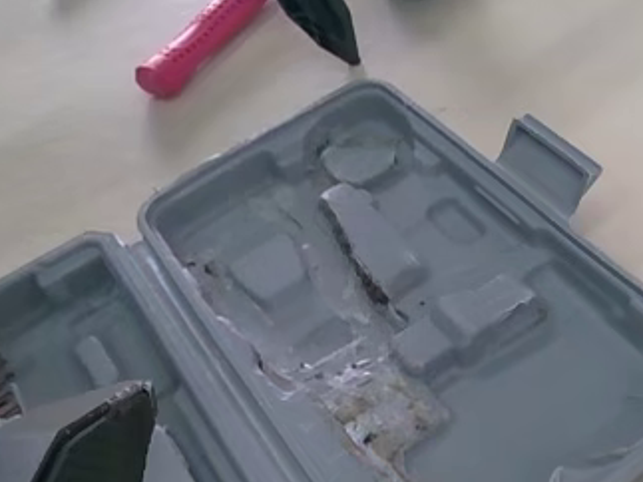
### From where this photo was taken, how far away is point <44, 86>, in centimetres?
The depth is 43.0 centimetres.

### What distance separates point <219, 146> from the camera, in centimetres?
The depth is 36.8 centimetres.

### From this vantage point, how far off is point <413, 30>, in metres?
The camera is 0.403 metres from point <413, 30>.

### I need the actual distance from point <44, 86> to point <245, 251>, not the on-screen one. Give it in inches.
Looks like 7.5 inches.

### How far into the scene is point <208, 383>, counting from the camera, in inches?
The depth is 10.0 inches.

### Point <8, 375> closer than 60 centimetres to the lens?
yes

